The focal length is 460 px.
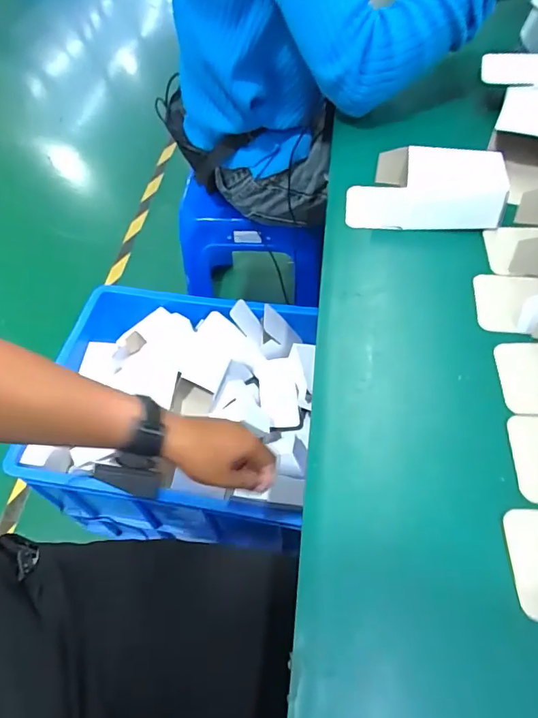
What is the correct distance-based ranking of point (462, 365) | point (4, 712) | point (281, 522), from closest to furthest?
point (4, 712), point (462, 365), point (281, 522)

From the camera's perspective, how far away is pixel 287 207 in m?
0.834

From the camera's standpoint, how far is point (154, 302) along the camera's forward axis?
37.90 inches

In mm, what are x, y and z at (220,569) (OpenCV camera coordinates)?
(-45, 196, 432)

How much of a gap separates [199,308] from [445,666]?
763 millimetres

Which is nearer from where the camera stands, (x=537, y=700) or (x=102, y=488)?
(x=537, y=700)

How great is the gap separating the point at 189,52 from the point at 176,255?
0.885 meters

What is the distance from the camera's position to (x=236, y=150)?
77.5 centimetres

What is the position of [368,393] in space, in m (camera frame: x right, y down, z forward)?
(0.077, 0.027, 0.359)

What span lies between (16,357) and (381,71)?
0.488 m

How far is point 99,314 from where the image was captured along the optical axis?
973mm

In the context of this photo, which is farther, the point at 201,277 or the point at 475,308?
the point at 201,277

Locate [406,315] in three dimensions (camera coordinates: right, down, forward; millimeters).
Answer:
(118, -37, 400)

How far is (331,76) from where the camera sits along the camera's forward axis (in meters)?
0.533

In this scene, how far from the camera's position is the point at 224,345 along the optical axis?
0.894 metres

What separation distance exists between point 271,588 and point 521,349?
0.978 feet

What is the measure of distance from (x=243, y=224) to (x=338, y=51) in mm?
448

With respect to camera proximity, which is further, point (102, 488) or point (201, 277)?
point (201, 277)

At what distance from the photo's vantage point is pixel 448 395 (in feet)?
1.161

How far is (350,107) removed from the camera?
562 mm

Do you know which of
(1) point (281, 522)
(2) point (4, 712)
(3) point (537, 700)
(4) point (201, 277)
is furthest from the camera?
(4) point (201, 277)

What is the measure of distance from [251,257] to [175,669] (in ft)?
4.097

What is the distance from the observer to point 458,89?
1.985 feet
